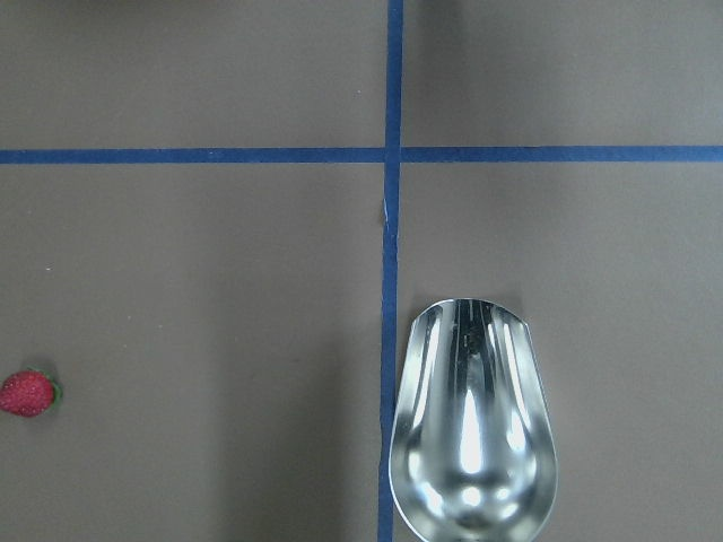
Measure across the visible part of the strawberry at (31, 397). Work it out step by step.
Physical size ≈ 3.2 cm
Opposite edges: (31, 368), (31, 417)
Apparent size = 417 - 368 = 49 px
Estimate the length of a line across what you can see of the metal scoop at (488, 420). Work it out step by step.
Physical size ≈ 9.4 cm
Opposite edges: (394, 420), (549, 420)
Apparent size = 549 - 394 = 155 px
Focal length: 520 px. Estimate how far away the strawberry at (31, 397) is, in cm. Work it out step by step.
Distance from the camera = focal length · physical size / apparent size = 520 · 3.2 / 49 = 34.0 cm
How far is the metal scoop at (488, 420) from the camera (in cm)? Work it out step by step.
Distance from the camera = focal length · physical size / apparent size = 520 · 9.4 / 155 = 31.5 cm
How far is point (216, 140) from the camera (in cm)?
35.4
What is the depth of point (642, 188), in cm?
32.8
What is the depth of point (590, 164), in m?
0.33
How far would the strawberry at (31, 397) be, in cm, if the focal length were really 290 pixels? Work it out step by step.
Distance from the camera = focal length · physical size / apparent size = 290 · 3.2 / 49 = 18.9 cm
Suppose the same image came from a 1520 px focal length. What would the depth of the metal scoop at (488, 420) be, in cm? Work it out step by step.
Distance from the camera = focal length · physical size / apparent size = 1520 · 9.4 / 155 = 92.2 cm
